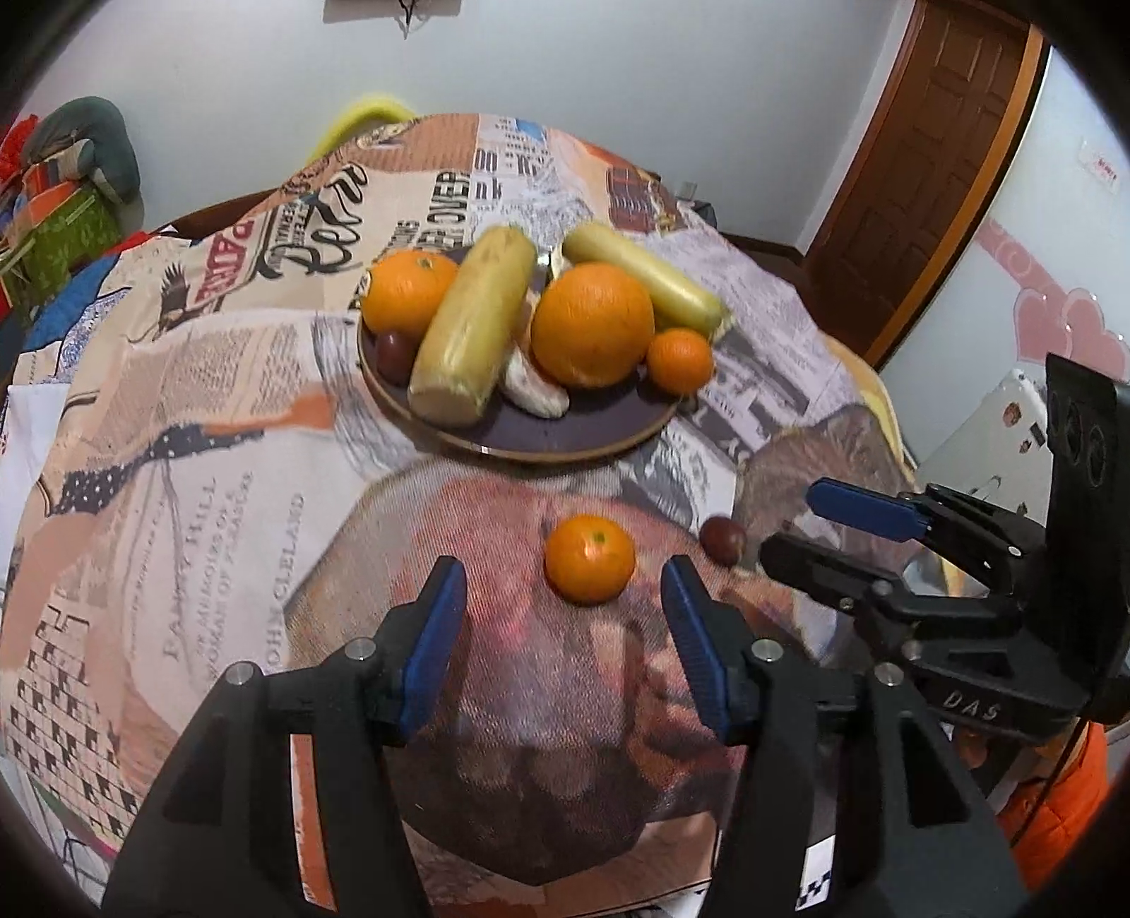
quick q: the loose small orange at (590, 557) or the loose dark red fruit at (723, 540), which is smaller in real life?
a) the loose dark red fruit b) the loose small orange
a
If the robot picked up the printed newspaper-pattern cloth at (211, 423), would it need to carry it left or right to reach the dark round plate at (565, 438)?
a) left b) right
b
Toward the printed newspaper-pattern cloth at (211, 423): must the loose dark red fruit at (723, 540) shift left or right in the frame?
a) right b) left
b
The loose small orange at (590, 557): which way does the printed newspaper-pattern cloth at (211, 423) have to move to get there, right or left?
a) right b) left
a
